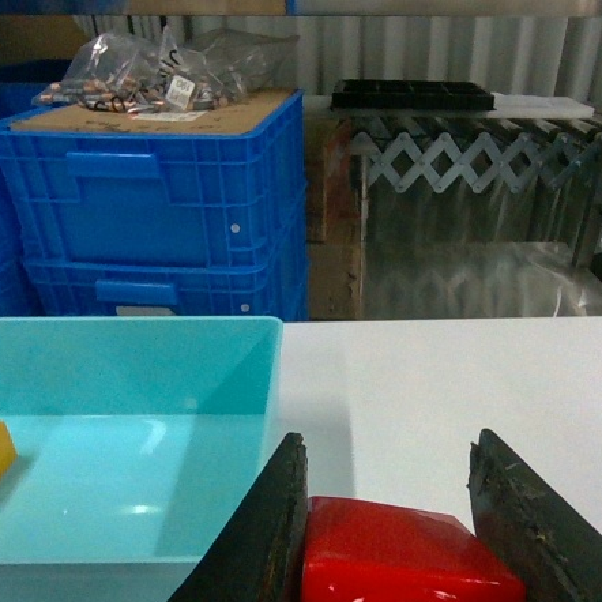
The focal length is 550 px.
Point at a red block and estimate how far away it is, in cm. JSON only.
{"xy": [403, 579], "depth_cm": 7.6}
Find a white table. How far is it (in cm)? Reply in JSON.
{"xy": [546, 395], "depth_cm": 54.8}
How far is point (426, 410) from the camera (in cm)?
52.4
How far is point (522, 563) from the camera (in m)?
0.075
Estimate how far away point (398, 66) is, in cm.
193.5
